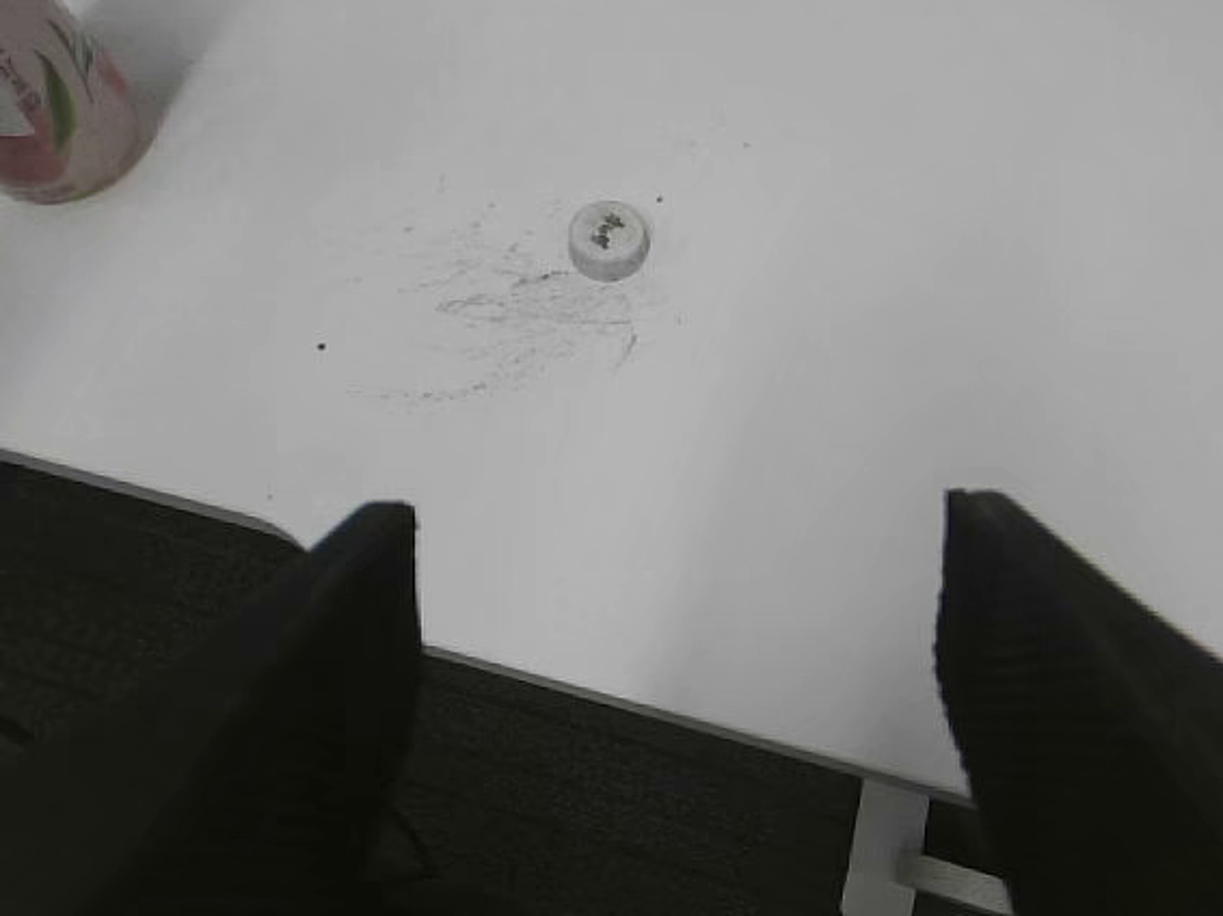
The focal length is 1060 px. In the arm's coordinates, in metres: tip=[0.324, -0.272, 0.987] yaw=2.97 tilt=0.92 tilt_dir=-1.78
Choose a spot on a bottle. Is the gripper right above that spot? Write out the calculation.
Bottle: pixel (70, 122)
Spot straight below the gripper: (639, 797)
Offset right in the picture ≈ -0.208 m
Offset up in the picture ≈ 0.230 m
Picture right, in the arm's axes = (cos(yaw), sin(yaw)) = (cos(2.97), sin(2.97)) = (-0.985, 0.171)
Picture up, in the arm's axes = (-sin(yaw), cos(yaw)) = (-0.171, -0.985)
Move = offset right × picture right + offset up × picture up = -0.208 × (-0.985, 0.171) + 0.230 × (-0.171, -0.985) = (0.166, -0.262) m
New position = tip + move = (0.324, -0.272) + (0.166, -0.262) = (0.490, -0.534) m
Distance to move = √(0.166² + (-0.262)²) = 0.310 m
Lined up (within 0.02 m)? 0.310 ≥ 0.02, so no
